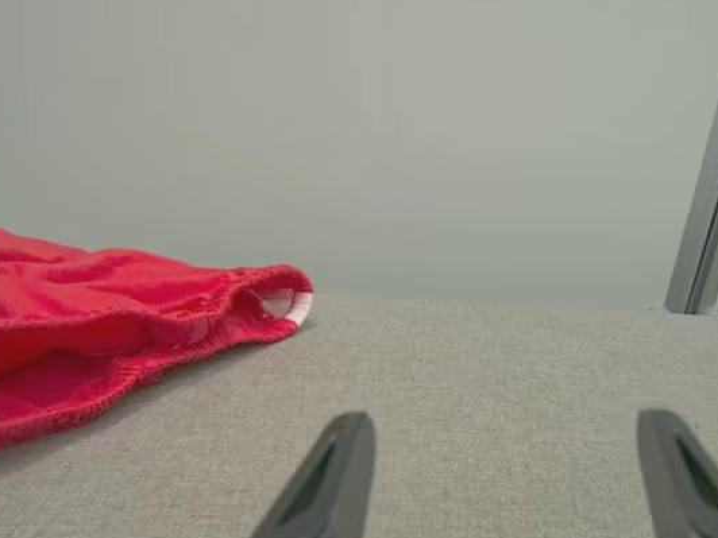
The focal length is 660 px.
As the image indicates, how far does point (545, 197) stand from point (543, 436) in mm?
458

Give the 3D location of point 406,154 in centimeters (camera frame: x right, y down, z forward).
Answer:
(5.2, -11.5, 70.6)

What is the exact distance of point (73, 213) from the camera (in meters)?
0.776

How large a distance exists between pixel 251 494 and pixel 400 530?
0.199 ft

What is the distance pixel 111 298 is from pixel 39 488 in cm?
9.6

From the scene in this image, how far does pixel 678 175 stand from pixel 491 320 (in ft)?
1.259

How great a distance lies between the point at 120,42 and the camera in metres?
0.702

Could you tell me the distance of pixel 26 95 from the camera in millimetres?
731

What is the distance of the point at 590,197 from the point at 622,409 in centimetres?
43.4

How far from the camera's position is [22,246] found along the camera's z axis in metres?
0.448

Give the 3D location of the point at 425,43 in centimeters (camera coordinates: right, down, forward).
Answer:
(6.7, -21.0, 66.5)

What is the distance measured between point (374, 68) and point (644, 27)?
0.852 ft

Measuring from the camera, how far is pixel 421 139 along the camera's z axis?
2.289ft

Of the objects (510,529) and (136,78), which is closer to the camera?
(510,529)

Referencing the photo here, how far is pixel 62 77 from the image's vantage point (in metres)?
0.721

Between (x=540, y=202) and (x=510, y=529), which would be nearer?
(x=510, y=529)

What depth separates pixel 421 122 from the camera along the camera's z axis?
691 mm

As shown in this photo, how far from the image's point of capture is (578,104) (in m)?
0.663

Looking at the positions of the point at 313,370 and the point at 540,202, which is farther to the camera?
the point at 540,202

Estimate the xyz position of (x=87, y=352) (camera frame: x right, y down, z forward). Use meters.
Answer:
(-0.117, 0.039, 0.324)

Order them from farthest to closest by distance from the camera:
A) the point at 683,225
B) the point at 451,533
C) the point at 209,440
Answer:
1. the point at 683,225
2. the point at 209,440
3. the point at 451,533

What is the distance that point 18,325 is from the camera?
29.1cm

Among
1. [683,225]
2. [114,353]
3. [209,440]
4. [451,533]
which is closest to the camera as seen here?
[451,533]
